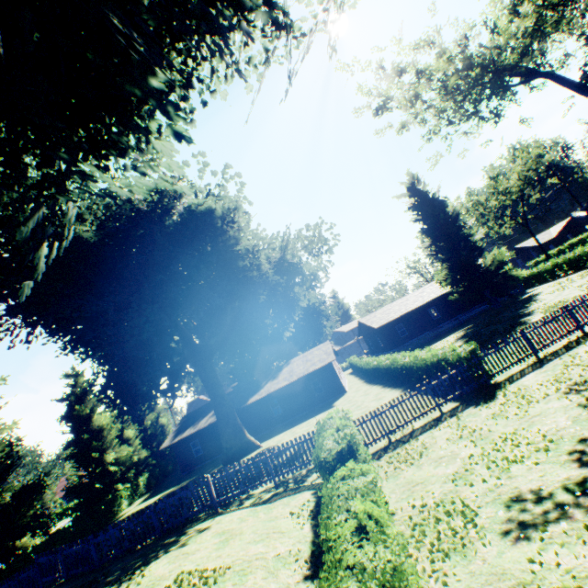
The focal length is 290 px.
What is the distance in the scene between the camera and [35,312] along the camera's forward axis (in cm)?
1483

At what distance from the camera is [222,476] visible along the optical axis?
12.0 metres

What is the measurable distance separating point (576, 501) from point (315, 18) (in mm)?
14543

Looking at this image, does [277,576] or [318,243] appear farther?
[318,243]

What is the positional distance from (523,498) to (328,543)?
422 centimetres

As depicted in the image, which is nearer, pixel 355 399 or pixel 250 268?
pixel 250 268

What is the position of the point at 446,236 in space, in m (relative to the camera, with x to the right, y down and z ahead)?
(19.02, -7.14, 36.56)

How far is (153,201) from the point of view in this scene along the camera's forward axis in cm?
2038

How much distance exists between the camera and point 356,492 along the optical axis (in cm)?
554

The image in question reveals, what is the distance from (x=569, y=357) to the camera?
1138cm

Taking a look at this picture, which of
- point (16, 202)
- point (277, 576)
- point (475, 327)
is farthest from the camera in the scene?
point (475, 327)

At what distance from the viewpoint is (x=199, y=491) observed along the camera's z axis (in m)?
11.9

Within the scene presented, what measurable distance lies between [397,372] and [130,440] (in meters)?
34.9

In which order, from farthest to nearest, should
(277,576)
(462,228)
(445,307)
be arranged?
1. (445,307)
2. (462,228)
3. (277,576)

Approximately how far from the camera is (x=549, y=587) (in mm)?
4180

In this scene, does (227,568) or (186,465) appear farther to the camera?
(186,465)

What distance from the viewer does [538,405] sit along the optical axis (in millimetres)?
9094

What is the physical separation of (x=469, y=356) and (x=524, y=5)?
20459mm

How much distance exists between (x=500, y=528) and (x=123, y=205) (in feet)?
83.6

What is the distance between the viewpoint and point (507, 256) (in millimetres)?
32938

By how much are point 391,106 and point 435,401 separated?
2126 centimetres

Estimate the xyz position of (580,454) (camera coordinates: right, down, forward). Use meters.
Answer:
(6.15, 3.45, 6.32)

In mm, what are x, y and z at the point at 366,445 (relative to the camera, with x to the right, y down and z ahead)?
(2995, 6277, 12211)
